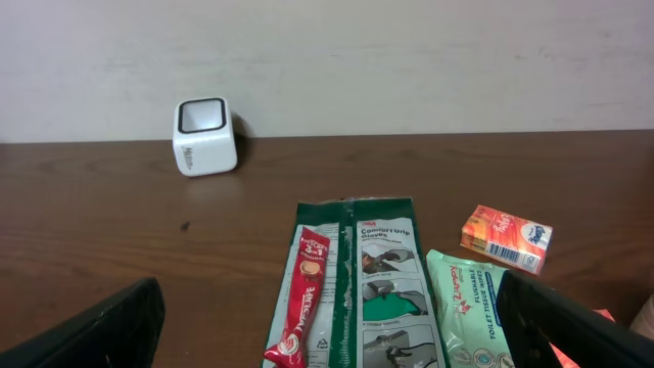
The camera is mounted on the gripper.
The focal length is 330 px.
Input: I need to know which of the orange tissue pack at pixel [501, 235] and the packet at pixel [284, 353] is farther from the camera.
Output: the orange tissue pack
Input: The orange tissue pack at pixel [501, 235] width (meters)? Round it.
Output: 0.05 m
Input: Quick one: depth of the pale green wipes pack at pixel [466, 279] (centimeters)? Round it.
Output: 27 cm
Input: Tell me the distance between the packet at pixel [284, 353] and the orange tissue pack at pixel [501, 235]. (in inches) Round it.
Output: 9 in
